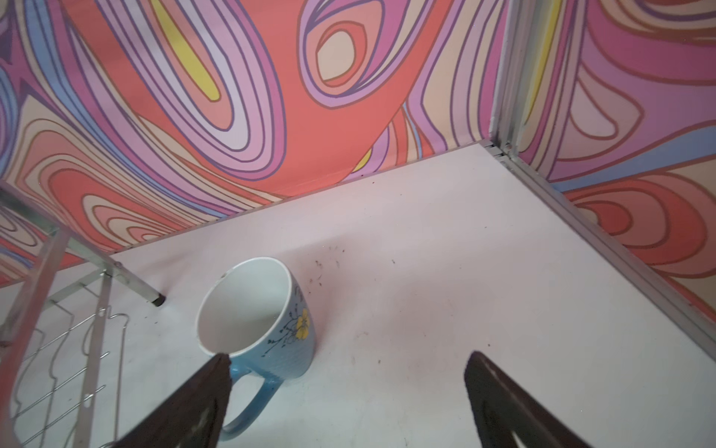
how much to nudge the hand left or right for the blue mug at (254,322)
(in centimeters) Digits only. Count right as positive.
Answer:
-8.8
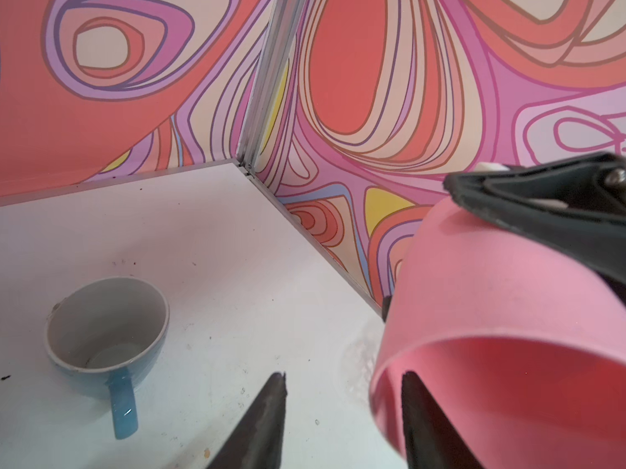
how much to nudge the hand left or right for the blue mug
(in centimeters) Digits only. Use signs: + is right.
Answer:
-23.5
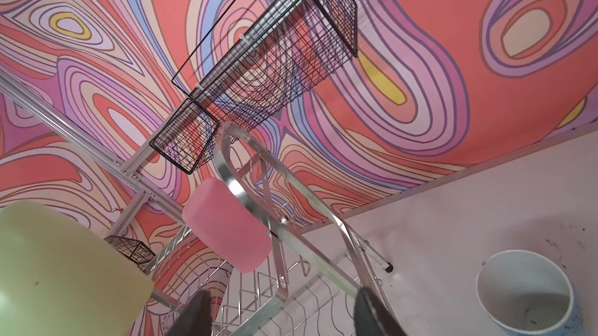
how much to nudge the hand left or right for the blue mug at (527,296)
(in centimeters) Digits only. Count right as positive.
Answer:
30.4
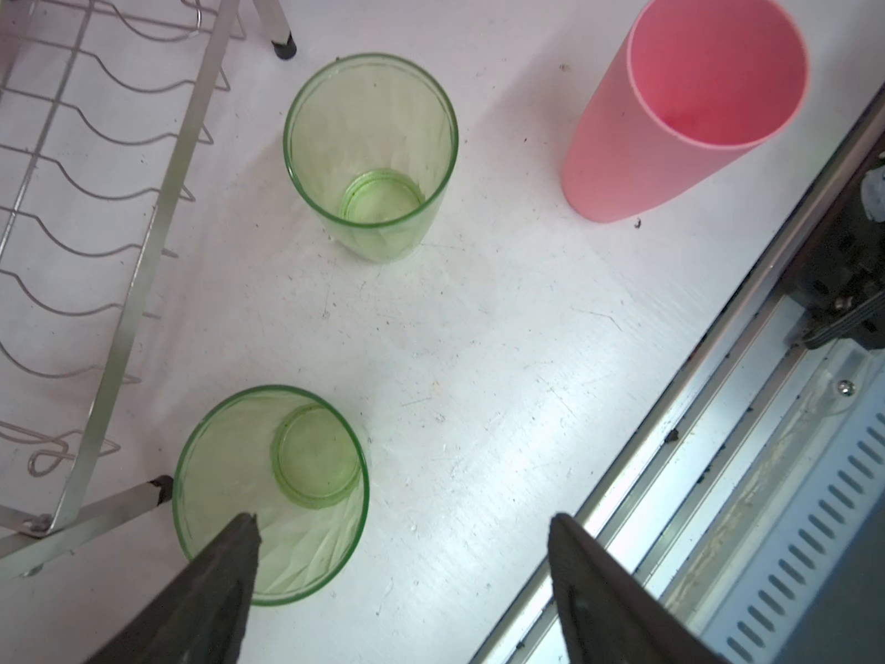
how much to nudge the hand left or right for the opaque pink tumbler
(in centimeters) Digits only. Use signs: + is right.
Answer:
16.9
